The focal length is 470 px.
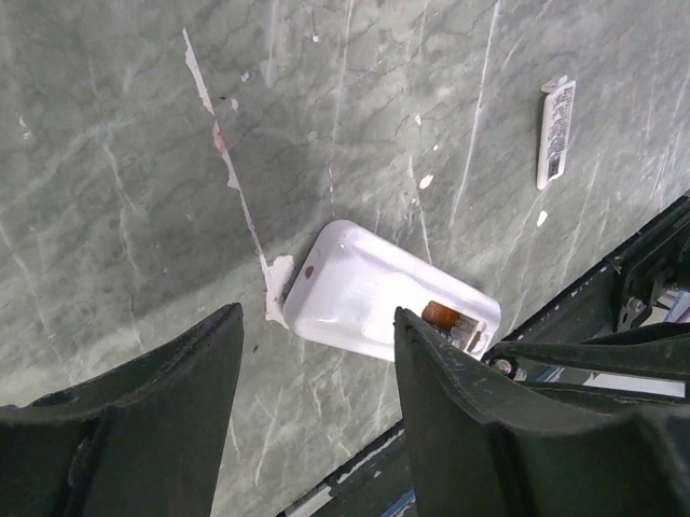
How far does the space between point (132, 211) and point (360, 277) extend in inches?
3.31

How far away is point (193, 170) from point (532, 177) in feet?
0.62

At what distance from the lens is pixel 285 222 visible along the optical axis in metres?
0.17

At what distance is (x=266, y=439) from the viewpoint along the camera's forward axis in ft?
0.69

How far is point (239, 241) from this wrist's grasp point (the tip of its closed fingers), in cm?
4.2

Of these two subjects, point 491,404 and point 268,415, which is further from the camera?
point 268,415

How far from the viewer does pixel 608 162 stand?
0.993ft

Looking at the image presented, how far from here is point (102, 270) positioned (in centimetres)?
14.2

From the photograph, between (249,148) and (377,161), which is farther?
(377,161)

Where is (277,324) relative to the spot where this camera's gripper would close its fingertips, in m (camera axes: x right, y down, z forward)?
(-0.019, 0.009, 0.041)

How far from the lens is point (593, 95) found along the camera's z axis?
0.871 ft

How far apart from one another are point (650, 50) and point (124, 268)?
320mm

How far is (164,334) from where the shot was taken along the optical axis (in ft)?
0.53

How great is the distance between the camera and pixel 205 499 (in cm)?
10.8

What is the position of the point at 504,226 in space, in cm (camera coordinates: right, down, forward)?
(8.8, -1.8, 25.9)

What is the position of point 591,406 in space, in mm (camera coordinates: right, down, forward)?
(77, 46, 145)

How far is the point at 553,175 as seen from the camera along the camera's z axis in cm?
26.7

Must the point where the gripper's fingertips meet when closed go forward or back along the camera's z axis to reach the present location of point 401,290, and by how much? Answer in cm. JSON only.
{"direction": "forward", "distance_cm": 4.7}

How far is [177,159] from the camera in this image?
14.4 centimetres

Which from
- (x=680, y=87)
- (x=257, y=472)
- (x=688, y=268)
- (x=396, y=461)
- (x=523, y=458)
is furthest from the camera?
(x=688, y=268)

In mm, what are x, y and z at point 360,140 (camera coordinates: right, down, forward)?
(6, -46, 182)

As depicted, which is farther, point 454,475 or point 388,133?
point 388,133

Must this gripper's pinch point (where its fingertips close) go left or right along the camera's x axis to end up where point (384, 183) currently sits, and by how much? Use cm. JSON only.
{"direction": "right", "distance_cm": 2.5}

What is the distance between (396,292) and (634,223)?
0.26m

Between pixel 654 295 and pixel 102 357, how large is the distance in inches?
17.18

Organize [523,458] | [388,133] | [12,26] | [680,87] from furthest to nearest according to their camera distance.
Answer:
1. [680,87]
2. [388,133]
3. [12,26]
4. [523,458]

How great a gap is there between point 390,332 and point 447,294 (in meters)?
0.04
